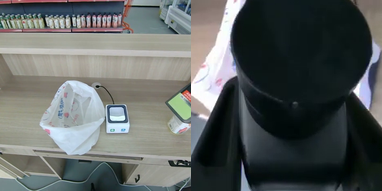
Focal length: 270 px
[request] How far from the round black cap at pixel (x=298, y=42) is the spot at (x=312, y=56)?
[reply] ~0.005 meters
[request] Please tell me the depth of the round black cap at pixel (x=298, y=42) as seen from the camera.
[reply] ~0.063 meters
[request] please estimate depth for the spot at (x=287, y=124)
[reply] ~0.072 meters
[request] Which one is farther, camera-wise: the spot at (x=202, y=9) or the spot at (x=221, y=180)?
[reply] the spot at (x=202, y=9)
